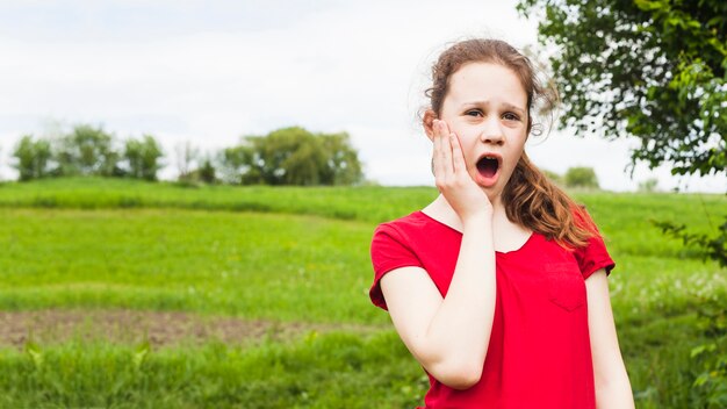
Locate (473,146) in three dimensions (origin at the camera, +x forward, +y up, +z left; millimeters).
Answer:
(1780, 133, -255)

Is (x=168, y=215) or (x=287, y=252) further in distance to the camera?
(x=168, y=215)

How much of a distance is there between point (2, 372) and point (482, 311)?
254 inches

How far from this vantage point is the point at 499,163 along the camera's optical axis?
5.94ft

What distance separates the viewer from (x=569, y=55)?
264 inches

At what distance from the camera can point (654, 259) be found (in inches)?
654

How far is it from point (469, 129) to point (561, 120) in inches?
205

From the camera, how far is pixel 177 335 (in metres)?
9.24

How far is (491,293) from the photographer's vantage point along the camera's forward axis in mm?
1644

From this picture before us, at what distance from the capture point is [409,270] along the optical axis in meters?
1.74

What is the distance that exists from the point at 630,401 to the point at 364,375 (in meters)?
5.65

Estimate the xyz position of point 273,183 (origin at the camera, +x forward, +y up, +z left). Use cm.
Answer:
(3491, 98, 409)

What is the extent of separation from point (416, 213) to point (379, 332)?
22.9 feet

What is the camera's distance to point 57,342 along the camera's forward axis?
28.0ft

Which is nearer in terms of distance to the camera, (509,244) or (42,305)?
(509,244)

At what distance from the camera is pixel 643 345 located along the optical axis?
812 cm

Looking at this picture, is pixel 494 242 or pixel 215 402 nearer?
pixel 494 242

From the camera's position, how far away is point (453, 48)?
2016 mm

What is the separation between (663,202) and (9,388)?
76.1 feet

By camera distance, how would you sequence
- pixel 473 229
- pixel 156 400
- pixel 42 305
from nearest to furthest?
pixel 473 229 → pixel 156 400 → pixel 42 305

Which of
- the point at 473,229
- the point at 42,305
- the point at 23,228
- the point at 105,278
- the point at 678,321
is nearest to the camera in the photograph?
the point at 473,229

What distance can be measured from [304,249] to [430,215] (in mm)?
14786

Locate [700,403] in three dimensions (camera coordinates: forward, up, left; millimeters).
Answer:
(4988, -1295, -2193)
